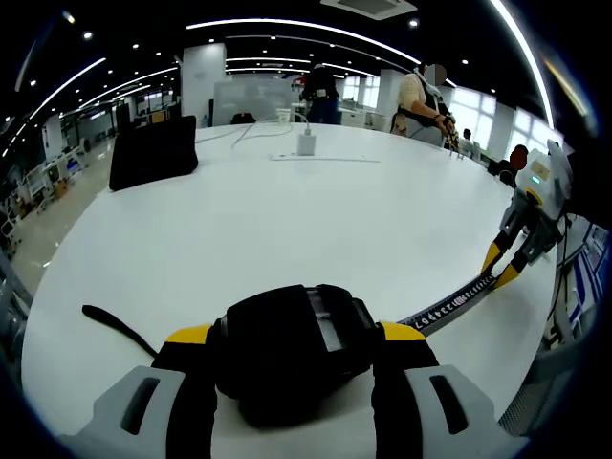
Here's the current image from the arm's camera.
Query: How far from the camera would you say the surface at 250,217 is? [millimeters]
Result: 261 mm.
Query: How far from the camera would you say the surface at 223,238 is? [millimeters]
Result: 225 mm.
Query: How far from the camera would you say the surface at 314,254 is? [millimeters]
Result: 217 mm.
